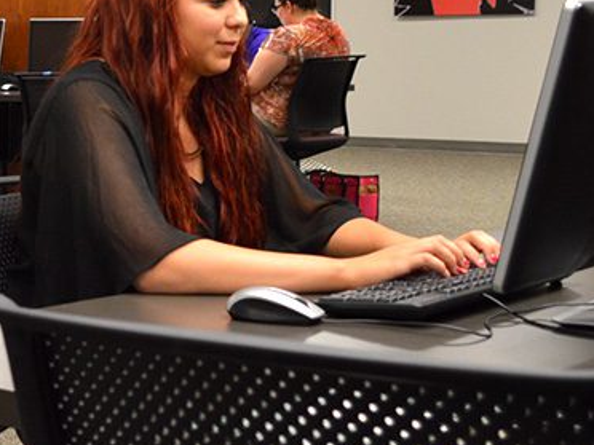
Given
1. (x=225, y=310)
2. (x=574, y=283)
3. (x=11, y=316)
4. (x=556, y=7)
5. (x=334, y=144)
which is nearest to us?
(x=11, y=316)

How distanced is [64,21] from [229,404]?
22.9ft

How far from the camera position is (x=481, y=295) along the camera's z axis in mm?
1732

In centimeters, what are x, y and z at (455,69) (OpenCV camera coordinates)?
(123, -119, 1142)

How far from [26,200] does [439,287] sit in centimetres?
59

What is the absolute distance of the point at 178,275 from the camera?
1.77 metres

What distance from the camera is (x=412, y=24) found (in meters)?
11.6

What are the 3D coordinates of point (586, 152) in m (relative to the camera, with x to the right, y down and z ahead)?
(0.31, -0.07, 1.57)

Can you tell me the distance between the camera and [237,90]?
7.07 feet

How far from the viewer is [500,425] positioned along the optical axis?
2.33 ft

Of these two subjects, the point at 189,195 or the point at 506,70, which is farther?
the point at 506,70

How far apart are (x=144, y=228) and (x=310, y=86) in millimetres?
4988

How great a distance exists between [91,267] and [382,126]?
10251mm

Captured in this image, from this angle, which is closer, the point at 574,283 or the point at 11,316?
the point at 11,316

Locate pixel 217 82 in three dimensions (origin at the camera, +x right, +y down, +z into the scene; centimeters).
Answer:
(-12, -21, 214)

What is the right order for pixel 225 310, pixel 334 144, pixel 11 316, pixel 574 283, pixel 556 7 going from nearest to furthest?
1. pixel 11 316
2. pixel 225 310
3. pixel 574 283
4. pixel 334 144
5. pixel 556 7

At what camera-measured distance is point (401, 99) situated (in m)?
11.8

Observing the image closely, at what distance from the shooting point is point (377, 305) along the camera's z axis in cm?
162

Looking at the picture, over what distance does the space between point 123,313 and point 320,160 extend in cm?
914

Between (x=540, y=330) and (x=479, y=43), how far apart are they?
982 cm

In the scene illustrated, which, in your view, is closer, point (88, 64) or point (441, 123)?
point (88, 64)

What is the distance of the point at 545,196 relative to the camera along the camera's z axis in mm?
1548

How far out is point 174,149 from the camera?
2.01 m
